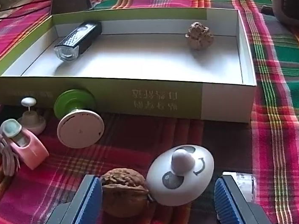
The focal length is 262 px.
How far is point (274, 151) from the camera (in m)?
0.17
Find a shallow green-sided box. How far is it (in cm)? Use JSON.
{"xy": [225, 100], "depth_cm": 17.9}
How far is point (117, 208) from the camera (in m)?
0.14
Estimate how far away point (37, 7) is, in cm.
47.2
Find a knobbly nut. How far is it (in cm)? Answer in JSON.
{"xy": [199, 35], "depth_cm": 25.2}
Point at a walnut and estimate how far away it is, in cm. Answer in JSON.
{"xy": [124, 191], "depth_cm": 13.4}
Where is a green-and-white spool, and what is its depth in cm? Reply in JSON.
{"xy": [77, 122], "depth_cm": 17.2}
